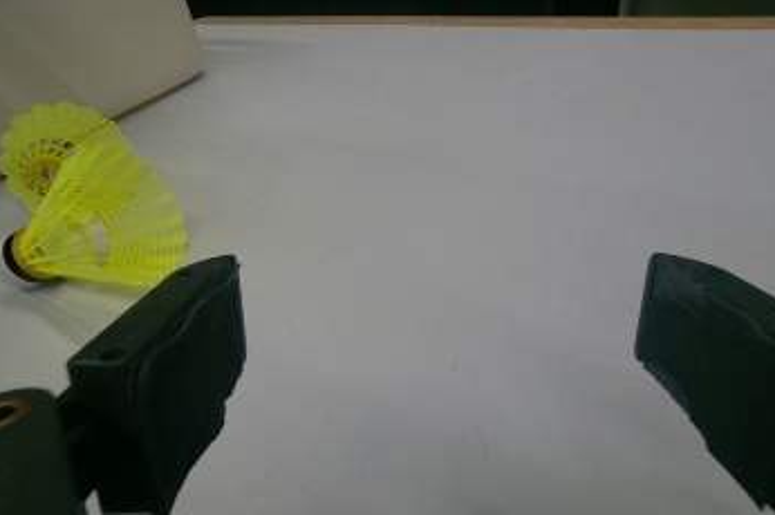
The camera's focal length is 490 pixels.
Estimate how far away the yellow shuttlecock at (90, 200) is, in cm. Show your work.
Actual size ~ 6.0 cm
Endpoints: (89, 277), (91, 141)
Size in the image = sqrt((91 - 89)**2 + (277 - 141)**2) = 136 px
Depth = focal length * actual size / size in the image = 490 * 6.0 / 136 = 21.6 cm
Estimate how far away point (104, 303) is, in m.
0.214
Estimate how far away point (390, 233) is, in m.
0.224
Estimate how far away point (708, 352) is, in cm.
7.8
